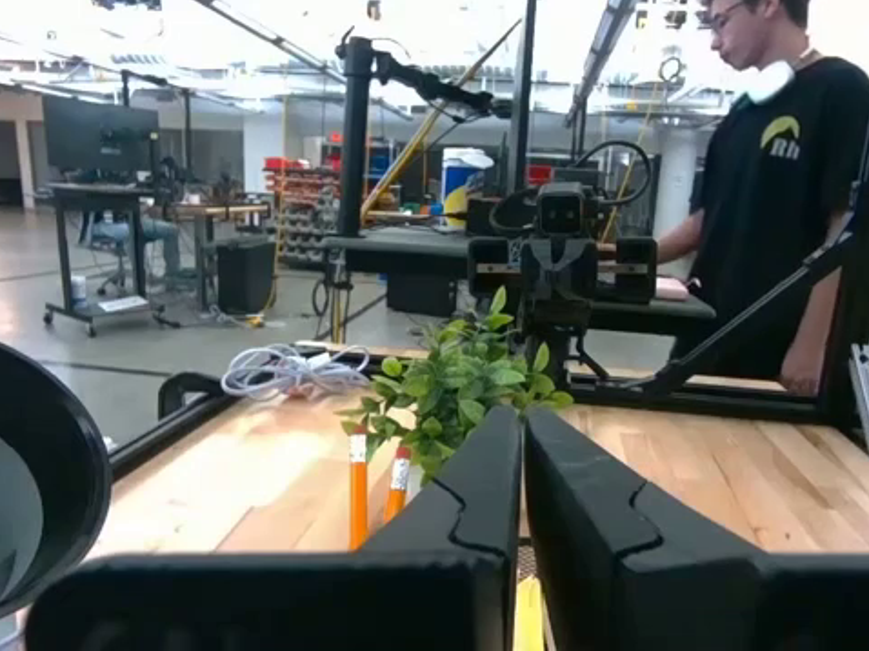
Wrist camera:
Along the gripper's axis, how far is the orange pencil seen at (400, 453) ahead of the jaws? Reply in plain English. Answer: 12.6 in along the approach axis.
Before approaching the orange pencil seen at (400, 453), how far must I move horizontally and vertically to be lined up? Reply in plain English. Answer: 2.6 in to the left and 8.0 in down in the tool frame.
Within 2 in, is the end effector aimed at the small green potted plant? (yes/no) Answer: no
how far in front of the tool tip is the small green potted plant, along the approach
Reply in plain English. Answer: Approximately 12.2 in.
